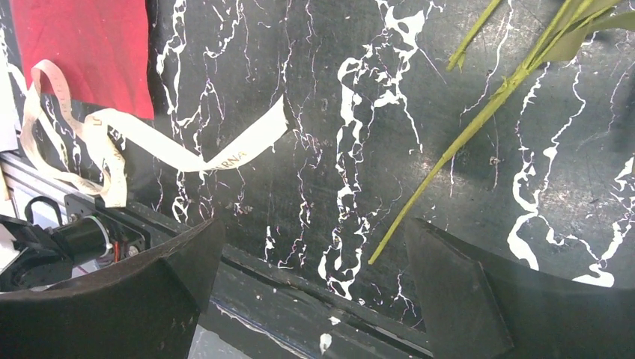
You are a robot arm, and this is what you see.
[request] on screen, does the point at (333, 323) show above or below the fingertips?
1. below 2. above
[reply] 1. below
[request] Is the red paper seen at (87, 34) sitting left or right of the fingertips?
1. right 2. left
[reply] 2. left
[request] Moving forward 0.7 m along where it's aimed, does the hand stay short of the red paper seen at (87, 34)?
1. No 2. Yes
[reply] 1. No
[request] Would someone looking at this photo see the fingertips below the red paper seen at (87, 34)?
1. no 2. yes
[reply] 2. yes
